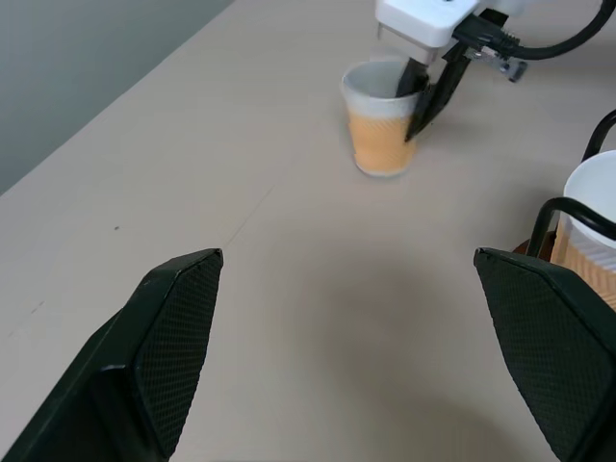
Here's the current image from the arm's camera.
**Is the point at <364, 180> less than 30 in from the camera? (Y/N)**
Y.

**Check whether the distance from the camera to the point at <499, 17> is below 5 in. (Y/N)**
N.

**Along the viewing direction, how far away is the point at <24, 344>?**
The point at <24, 344> sits about 14.3 in away.

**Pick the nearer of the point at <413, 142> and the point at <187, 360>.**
It looks like the point at <187, 360> is nearer.

